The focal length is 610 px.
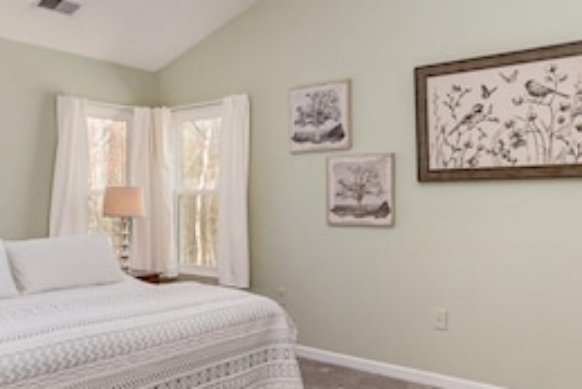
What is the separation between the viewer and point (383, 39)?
166 inches

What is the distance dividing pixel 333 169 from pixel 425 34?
105 cm

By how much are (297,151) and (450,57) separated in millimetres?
1217

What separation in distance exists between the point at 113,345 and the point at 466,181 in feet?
7.84

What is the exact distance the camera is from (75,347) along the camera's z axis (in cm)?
236

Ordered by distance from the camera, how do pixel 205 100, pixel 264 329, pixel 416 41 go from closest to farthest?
pixel 264 329 → pixel 416 41 → pixel 205 100

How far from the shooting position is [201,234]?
5.26 metres

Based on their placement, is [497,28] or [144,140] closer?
[497,28]

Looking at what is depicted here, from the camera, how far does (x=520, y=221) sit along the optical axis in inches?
149

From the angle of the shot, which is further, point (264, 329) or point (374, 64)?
point (374, 64)

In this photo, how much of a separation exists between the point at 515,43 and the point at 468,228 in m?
1.09

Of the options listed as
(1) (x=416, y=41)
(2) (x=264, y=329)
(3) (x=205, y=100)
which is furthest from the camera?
(3) (x=205, y=100)

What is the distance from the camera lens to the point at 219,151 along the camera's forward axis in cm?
507

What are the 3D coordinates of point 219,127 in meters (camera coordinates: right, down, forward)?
(-0.65, -0.57, 5.14)

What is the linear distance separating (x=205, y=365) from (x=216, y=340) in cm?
13

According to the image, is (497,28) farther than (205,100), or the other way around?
(205,100)

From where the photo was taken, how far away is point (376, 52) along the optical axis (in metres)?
4.24

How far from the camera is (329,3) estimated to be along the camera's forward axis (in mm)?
4429

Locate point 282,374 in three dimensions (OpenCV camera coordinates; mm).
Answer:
(-77, 988, 3364)

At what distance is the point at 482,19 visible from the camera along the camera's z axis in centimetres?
388

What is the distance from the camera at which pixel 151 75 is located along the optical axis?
5.39m

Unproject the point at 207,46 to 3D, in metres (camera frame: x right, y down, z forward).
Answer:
(-0.73, -1.24, 5.08)

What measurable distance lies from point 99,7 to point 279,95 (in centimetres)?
148
